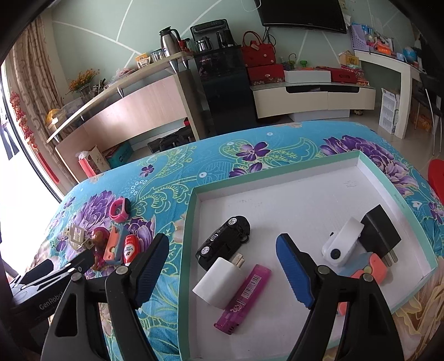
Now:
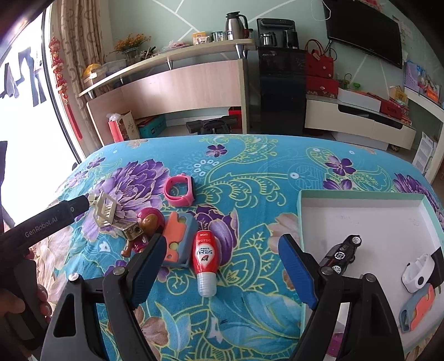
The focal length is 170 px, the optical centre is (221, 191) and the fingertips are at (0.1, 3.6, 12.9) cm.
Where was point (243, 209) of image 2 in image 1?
[159, 214]
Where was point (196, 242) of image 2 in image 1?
[125, 244]
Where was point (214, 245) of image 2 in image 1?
[134, 244]
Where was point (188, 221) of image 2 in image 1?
[121, 231]
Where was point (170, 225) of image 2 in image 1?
[110, 236]
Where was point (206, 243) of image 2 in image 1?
[129, 243]
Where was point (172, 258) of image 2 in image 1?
[111, 258]
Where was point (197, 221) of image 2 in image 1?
[130, 229]
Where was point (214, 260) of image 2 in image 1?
[134, 254]
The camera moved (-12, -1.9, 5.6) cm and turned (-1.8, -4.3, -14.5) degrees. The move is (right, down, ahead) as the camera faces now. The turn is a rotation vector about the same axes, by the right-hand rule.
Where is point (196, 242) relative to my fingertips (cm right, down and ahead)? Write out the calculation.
In image 1: (125, 244)
Lens distortion: too large to triangulate
Estimated depth: about 18.2 cm
Right of the camera: about -2.8 cm
Down from the camera: about 5.7 cm
From the fingertips = (right, down, depth) - fingertips = (-2.8, 5.7, 18.2) - (0.1, 3.6, 12.9) = (-2.9, 2.1, 5.3) cm
If I closed now, would that point be between the fingertips? no
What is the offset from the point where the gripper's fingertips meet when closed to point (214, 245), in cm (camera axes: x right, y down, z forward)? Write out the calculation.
In image 1: (134, 244)
Lens distortion: too large to triangulate
Estimated depth: about 17.9 cm
Right of the camera: about -0.8 cm
Down from the camera: about 6.0 cm
From the fingertips = (right, down, depth) - fingertips = (-0.8, 6.0, 17.9) - (0.1, 3.6, 12.9) = (-0.9, 2.4, 5.0) cm
If I closed now, would that point be between the fingertips? no
